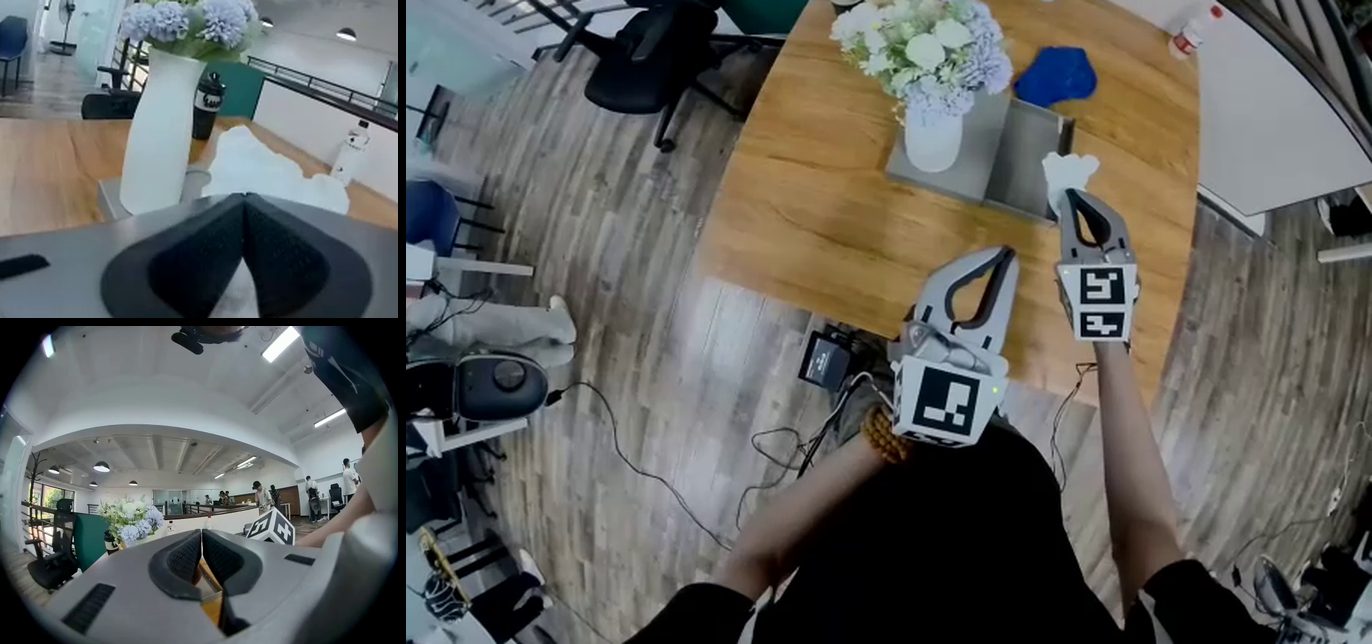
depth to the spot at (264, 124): 95 cm.
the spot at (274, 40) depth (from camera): 563 cm.
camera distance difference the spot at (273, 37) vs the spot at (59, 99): 313 cm.
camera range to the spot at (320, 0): 424 cm.
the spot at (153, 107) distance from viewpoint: 27 cm.
